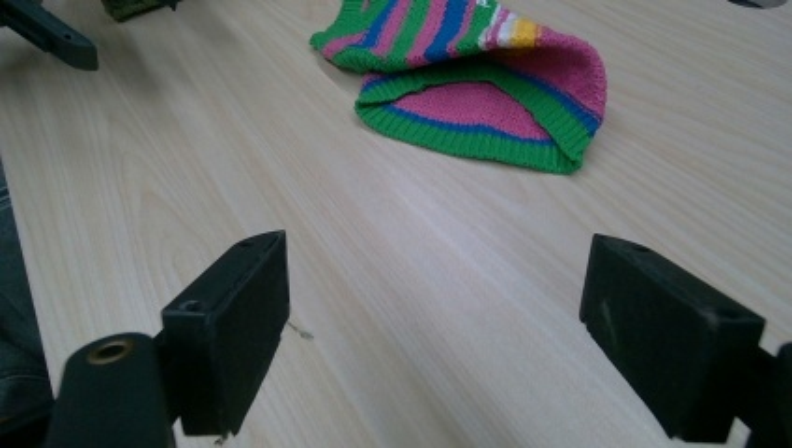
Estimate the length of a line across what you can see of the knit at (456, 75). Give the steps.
Actual span ≈ 19.0 cm
Edge pixels: (320, 52), (603, 100)
Apparent span = √((603 − 320)² + (100 − 52)²) = 287 px
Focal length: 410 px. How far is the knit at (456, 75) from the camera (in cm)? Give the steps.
Distance from the camera = focal length × actual span / apparent span = 410 × 19.0 / 287 = 27.1 cm
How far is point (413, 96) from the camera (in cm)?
26.7
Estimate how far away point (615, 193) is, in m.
0.218
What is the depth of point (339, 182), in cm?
23.6
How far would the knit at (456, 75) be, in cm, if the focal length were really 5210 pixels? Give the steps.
Distance from the camera = focal length × actual span / apparent span = 5210 × 19.0 / 287 = 344.9 cm
